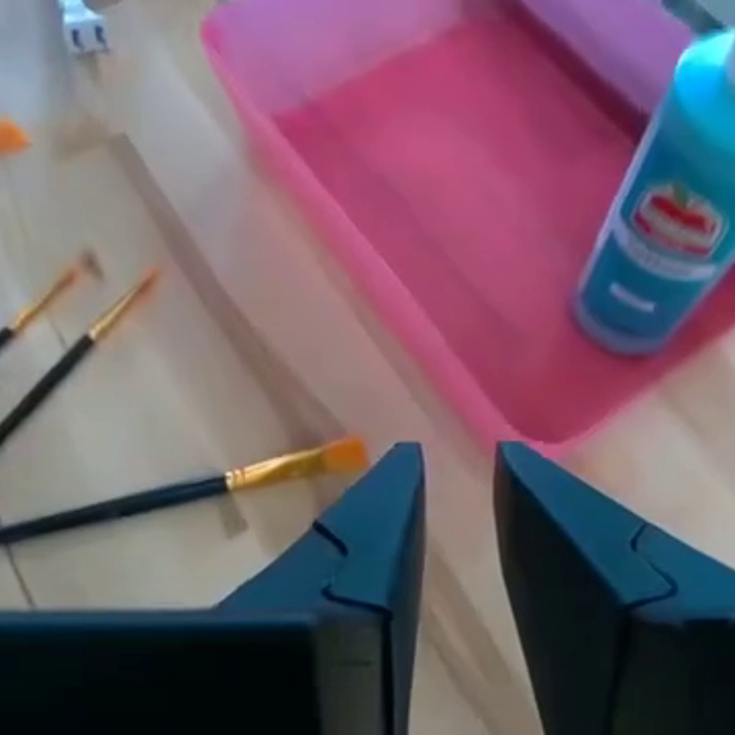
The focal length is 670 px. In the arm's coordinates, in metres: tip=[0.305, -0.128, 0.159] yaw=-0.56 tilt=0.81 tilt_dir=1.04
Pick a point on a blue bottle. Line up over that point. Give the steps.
Blue bottle: at (689, 184)
Spot straight below the gripper: (451, 597)
Offset right in the image ≈ 0.074 m
Offset up in the image ≈ 0.106 m
Image right, in the arm's axes = (cos(yaw), sin(yaw)) = (cos(-0.56), sin(-0.56)) = (0.847, -0.531)
Image up, in the arm's axes = (-sin(yaw), cos(yaw)) = (0.531, 0.847)
Move = offset right * image right + offset up * image up = 0.074 * (0.847, -0.531) + 0.106 * (0.531, 0.847) = (0.119, 0.050) m
Target = tip + move = (0.305, -0.128) + (0.119, 0.050) = (0.424, -0.078) m
Length of the move = sqrt(0.119^2 + 0.050^2) = 0.129 m
Lined up already (within 0.02 m)? 0.129 >= 0.02, so no
